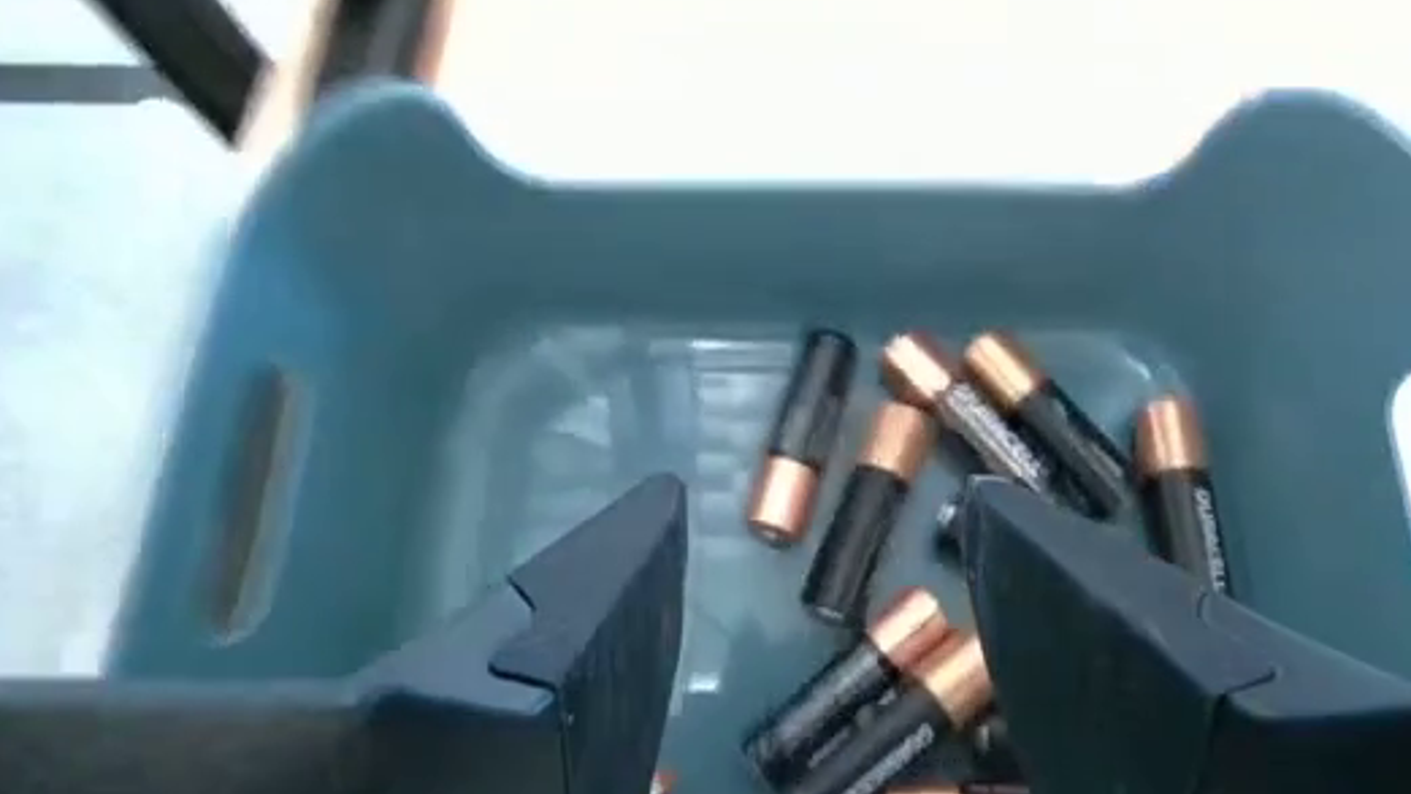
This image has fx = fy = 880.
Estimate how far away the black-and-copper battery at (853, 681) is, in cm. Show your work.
True span ≈ 5.0 cm
Edges: (758, 772), (938, 603)
Apparent span = √((938 - 758)² + (772 - 603)²) = 247 px
Depth = focal length · true span / apparent span = 880 · 5.0 / 247 = 17.8 cm
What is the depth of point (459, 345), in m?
0.213
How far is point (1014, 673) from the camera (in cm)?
9.0
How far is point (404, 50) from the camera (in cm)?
25.2
